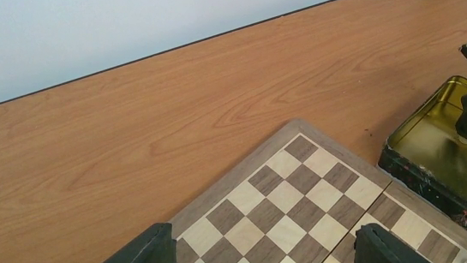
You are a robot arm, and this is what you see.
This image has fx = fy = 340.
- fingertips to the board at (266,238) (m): 0.25
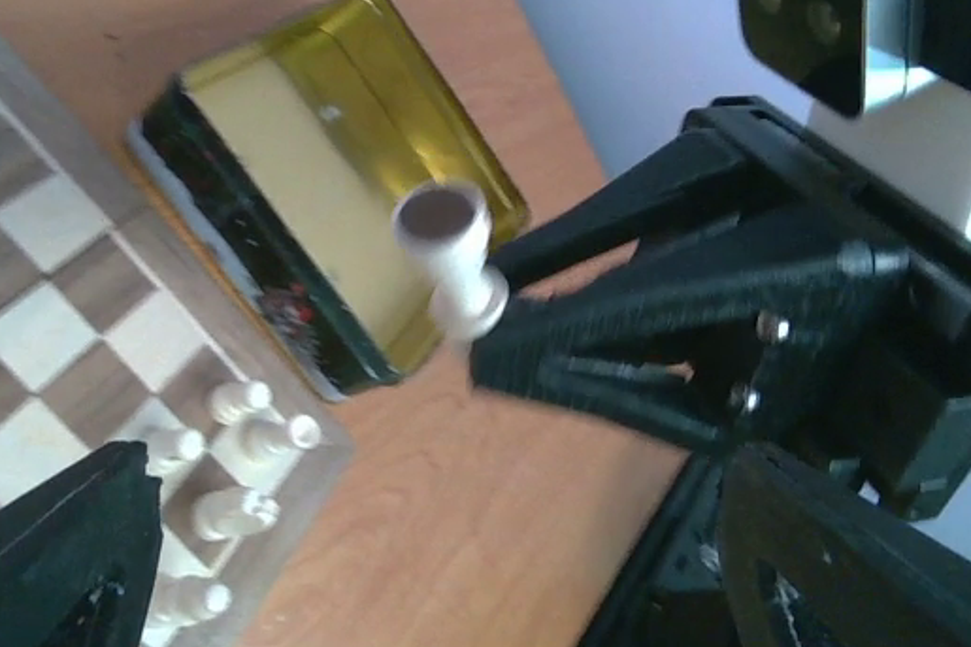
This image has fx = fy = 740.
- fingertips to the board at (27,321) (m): 0.21
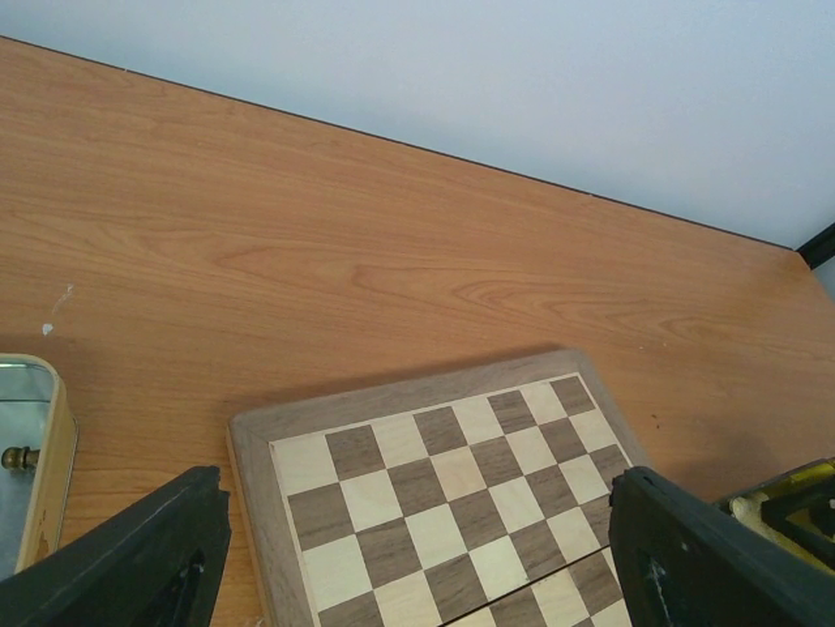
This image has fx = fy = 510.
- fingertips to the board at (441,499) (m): 0.23
